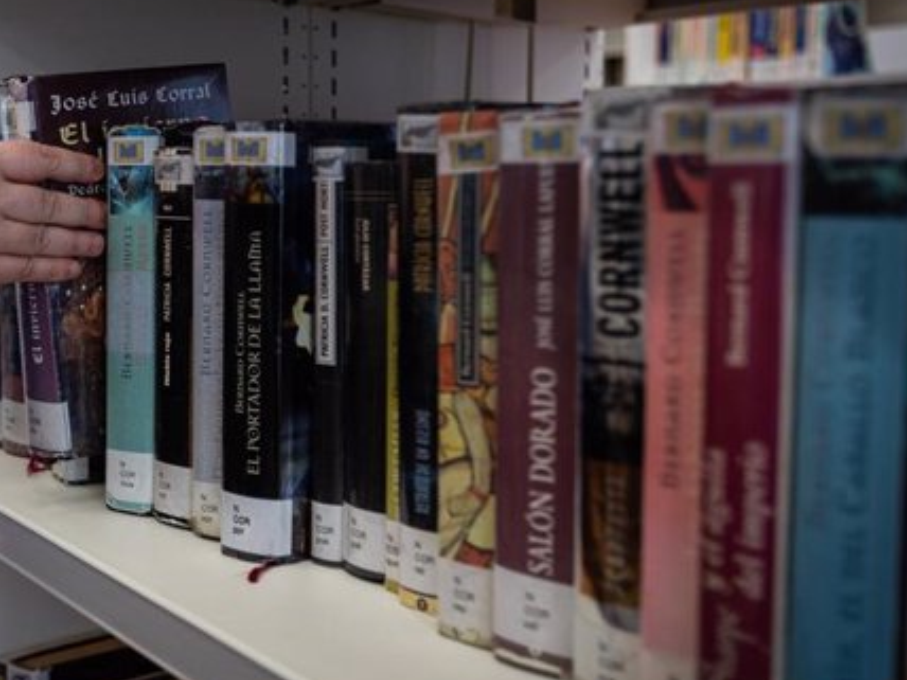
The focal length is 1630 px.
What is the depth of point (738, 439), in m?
0.62
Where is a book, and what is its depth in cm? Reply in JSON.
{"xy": [672, 414], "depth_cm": 64.0}
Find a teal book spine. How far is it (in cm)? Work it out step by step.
Position in the image: (132, 316)
Endpoints: (132, 126), (132, 511)
Span in pixels = 511 - 126 = 385 px
Physical span ≈ 21.4 cm
Depth = focal length * physical span / span in pixels = 1630 * 21.4 / 385 = 90.6 cm
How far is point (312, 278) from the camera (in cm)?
81.5
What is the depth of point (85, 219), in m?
0.92
